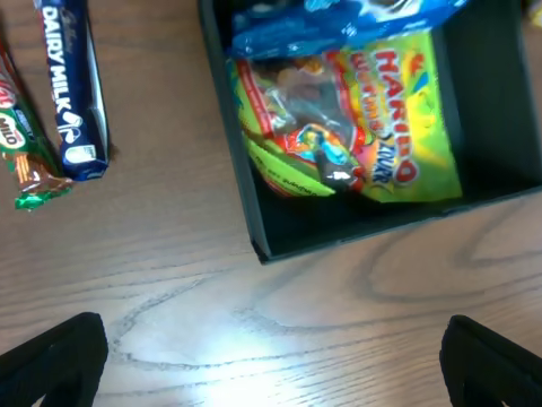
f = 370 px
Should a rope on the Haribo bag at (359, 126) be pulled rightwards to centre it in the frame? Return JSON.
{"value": "no"}
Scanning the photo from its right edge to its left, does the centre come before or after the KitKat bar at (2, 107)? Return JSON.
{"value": "before"}
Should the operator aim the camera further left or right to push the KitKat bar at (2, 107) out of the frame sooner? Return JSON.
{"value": "right"}
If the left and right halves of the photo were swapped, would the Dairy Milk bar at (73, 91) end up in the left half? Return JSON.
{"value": "no"}
